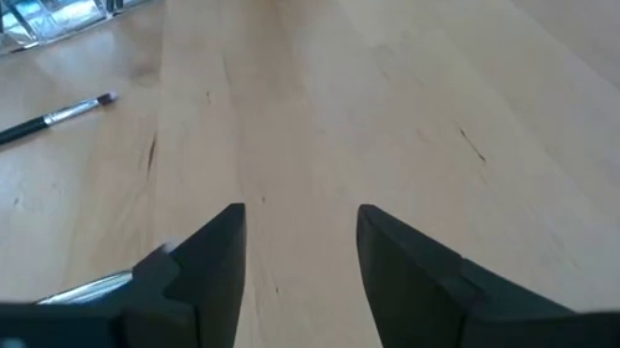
Would a gripper starting at the right edge of the image have less or more risk of hitting the makeup brush at (49, 119) than one at the left edge? Format: JSON
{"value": "less"}

If the image were rotated a full 360 degrees, which side would the makeup brush at (49, 119) be on, right or left? Format: JSON
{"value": "left"}

If air were blown at the silver ferrule at (85, 106) from the photo's middle outward, which way would the silver ferrule at (85, 106) be pushed, left or right? Format: JSON
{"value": "left"}

Imagine wiping the image blank with a sideways stroke beginning at the right border. Does the silver ferrule at (85, 106) vanish ahead of the centre point? Format: JSON
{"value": "no"}

